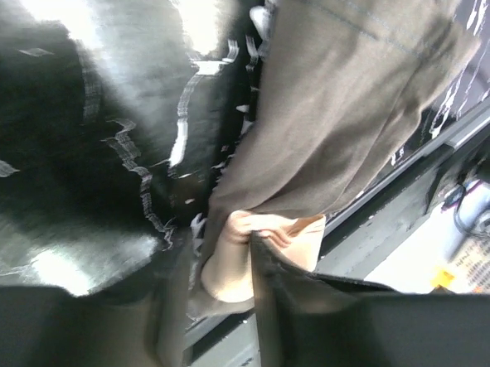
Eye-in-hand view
Input: What's the remaining forward stroke to the brown cloth at (x=361, y=58)?
a. 12 centimeters b. 4 centimeters c. 7 centimeters
Output: b.
Input: Which way must you shift to be aligned with the brown cloth at (x=361, y=58): left or right?
a. right b. left
Output: a.
